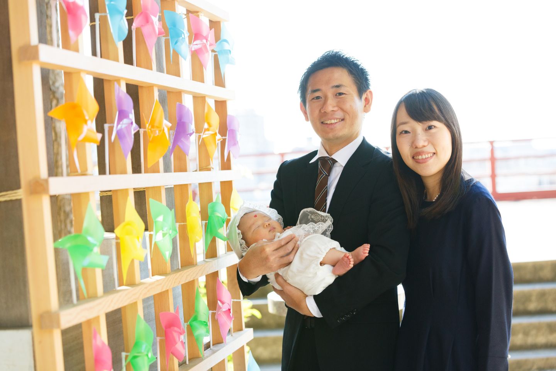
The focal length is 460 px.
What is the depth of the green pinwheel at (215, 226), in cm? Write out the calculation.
Edges: (218, 194), (205, 251)
True span ≈ 19.8 cm
Span in pixels = √((218 − 205)² + (251 − 194)²) = 58 px
Distance = focal length × true span / span in pixels = 460 × 19.8 / 58 = 157.0 cm
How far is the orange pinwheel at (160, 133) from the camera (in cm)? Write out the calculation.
Edges: (155, 99), (155, 163)
True span ≈ 17.3 cm
Span in pixels = 163 − 99 = 64 px
Distance = focal length × true span / span in pixels = 460 × 17.3 / 64 = 124.3 cm
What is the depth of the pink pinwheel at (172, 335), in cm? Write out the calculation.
Edges: (160, 312), (168, 370)
True span ≈ 16.4 cm
Span in pixels = √((168 − 160)² + (370 − 312)²) = 59 px
Distance = focal length × true span / span in pixels = 460 × 16.4 / 59 = 127.9 cm
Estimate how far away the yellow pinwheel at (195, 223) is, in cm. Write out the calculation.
Edges: (189, 191), (195, 245)
True span ≈ 16.8 cm
Span in pixels = √((195 − 189)² + (245 − 191)²) = 54 px
Distance = focal length × true span / span in pixels = 460 × 16.8 / 54 = 143.1 cm
